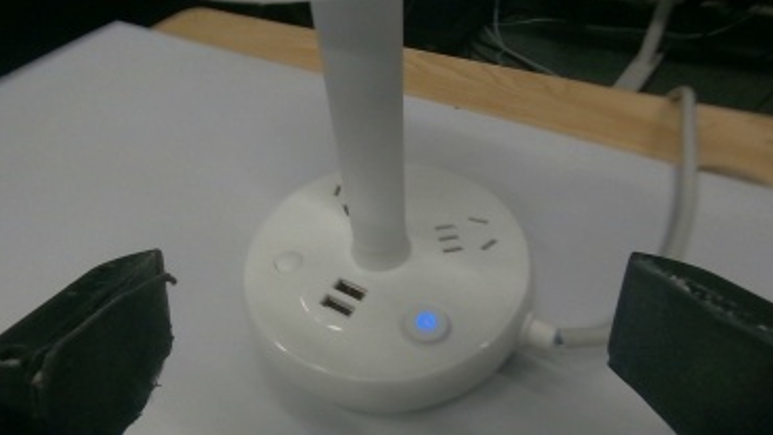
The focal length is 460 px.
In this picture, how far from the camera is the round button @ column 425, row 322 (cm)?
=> 16 centimeters
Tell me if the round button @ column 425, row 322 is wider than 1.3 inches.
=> no
